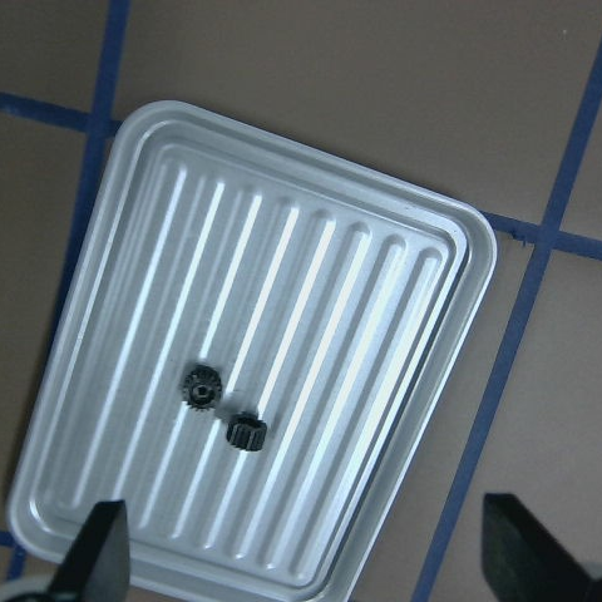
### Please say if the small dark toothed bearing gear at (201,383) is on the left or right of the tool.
Left

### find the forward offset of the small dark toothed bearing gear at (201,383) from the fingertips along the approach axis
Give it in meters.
Around 0.144m

